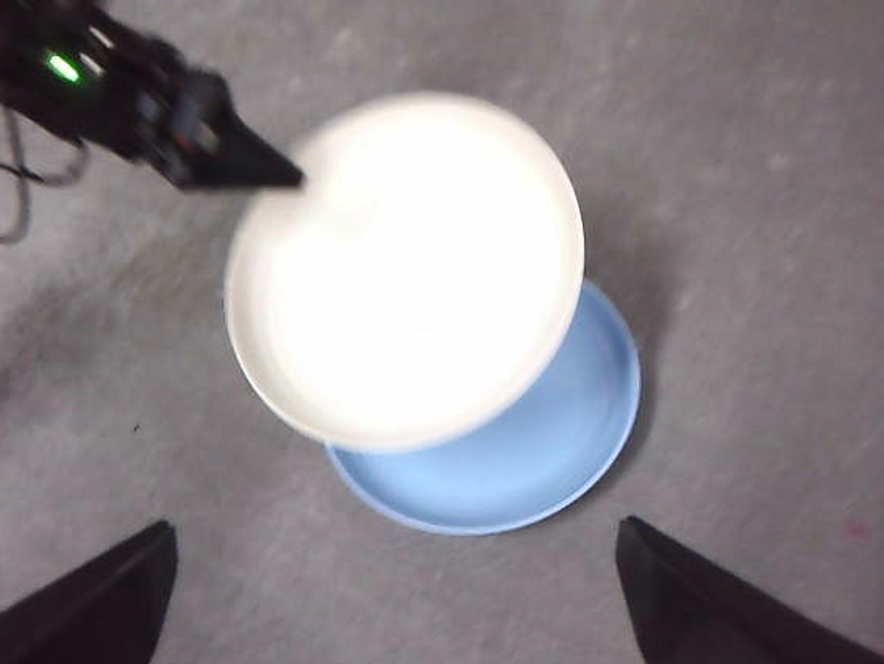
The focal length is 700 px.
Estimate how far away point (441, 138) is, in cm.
38.9
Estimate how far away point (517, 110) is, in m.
0.591
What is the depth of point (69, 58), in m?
0.327
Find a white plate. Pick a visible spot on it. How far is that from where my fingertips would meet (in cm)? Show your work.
Where the fingertips would meet: at (402, 542), depth ≈ 12.3 cm
White plate: at (403, 289), depth ≈ 39.2 cm
Forward = object depth − fingertip depth = 39.2 − 12.3 = 26.9 cm
Right of the fingertips ≈ 0.3 cm
Down from the fingertips ≈ -7.6 cm
Total distance = √(forward² + right² + down²) = √(26.9² + 0.3² + (-7.6)²) = 28.0 cm
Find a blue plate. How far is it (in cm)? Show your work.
Pixel: (506, 475)
Opposite edges: (387, 515), (636, 354)
Size in the image = √((636 − 387)² + (515 − 354)²) = 297 px
True size ≈ 17.8 cm
Distance from the camera = focal length × true size ÷ size in the image = 700 × 17.8 ÷ 297 = 42.0 cm
